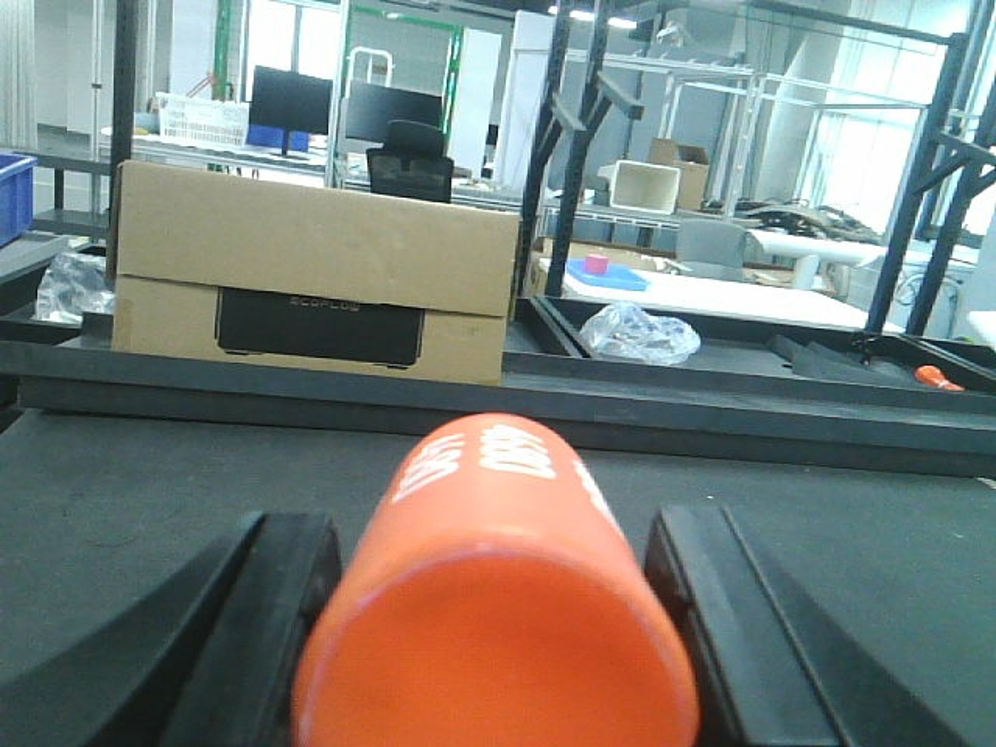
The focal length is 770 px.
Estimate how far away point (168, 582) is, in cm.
9.0
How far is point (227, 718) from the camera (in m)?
0.074
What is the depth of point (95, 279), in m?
1.313
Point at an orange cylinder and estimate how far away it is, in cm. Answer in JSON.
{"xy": [492, 618], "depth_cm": 8.8}
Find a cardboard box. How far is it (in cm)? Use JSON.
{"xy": [251, 271], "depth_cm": 89.1}
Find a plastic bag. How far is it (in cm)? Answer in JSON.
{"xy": [627, 333], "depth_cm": 172.6}
